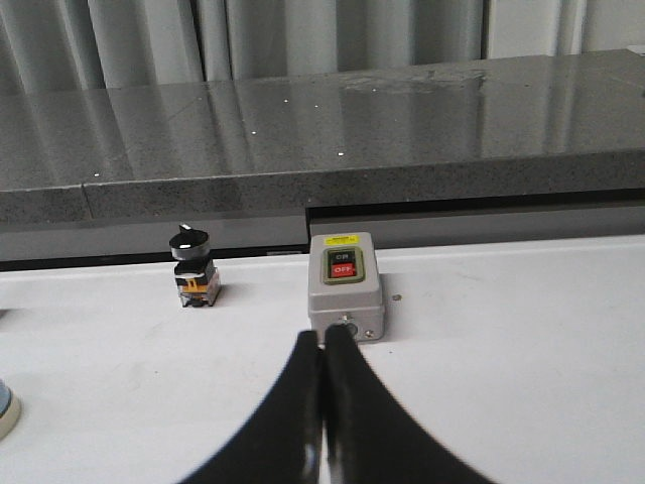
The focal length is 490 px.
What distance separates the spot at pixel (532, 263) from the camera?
approx. 18.2 inches
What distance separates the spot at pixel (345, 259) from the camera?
approx. 15.8 inches
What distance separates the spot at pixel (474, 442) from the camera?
approx. 11.6 inches
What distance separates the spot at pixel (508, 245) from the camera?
approx. 19.4 inches
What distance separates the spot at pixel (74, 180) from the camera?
approx. 19.5 inches
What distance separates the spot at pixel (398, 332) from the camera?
approx. 15.3 inches
